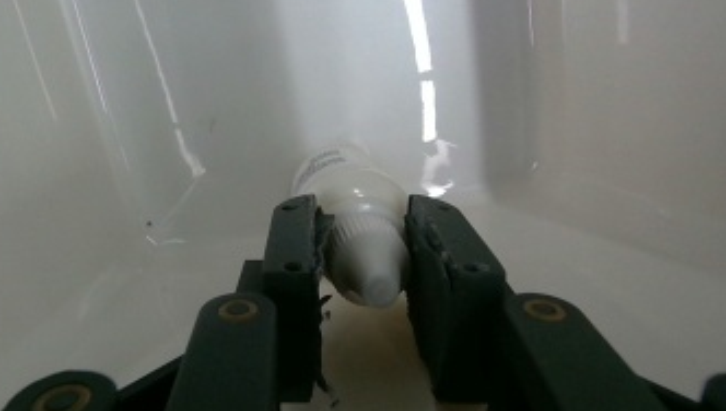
Question: Can you tell me which is farther away, the small white plastic tube at (x=357, y=235) or the point at (x=270, y=359)?
A: the small white plastic tube at (x=357, y=235) B: the point at (x=270, y=359)
Answer: A

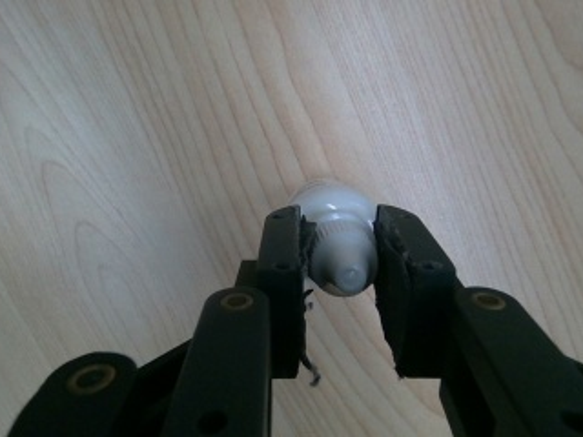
Question: Can you tell me which is farther away, the point at (x=102, y=91) or the small white bottle at (x=339, y=241)?
A: the point at (x=102, y=91) B: the small white bottle at (x=339, y=241)
Answer: A

